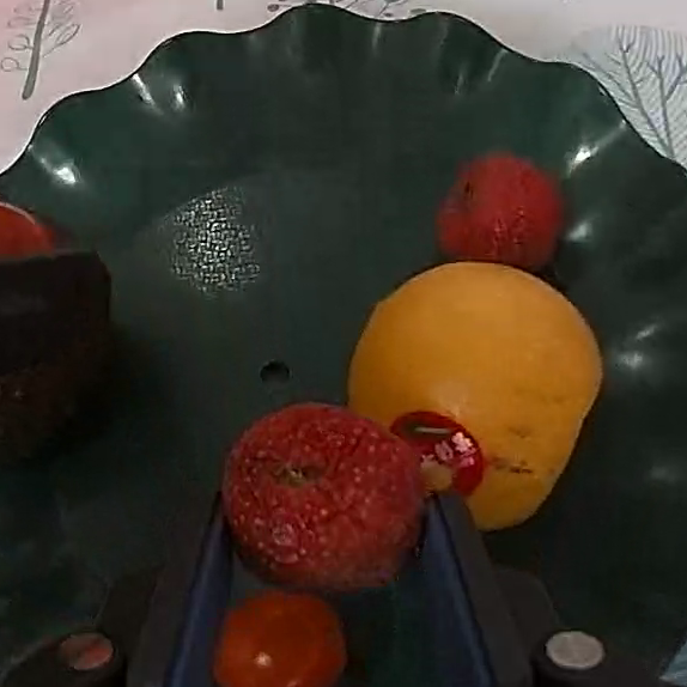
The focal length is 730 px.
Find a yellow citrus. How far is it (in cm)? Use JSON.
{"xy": [473, 384], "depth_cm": 13.3}
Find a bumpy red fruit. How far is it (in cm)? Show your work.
Pixel: (499, 213)
Edge pixels: (440, 202), (563, 219)
Apparent size = sqrt((563 - 440)^2 + (219 - 202)^2) = 124 px
Physical size ≈ 3.2 cm
Depth = focal length * physical size / apparent size = 730 * 3.2 / 124 = 18.8 cm
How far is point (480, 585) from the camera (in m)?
0.091
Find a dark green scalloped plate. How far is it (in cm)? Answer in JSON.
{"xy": [275, 169], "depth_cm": 22.3}
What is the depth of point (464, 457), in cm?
13.1
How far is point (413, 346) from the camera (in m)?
0.141
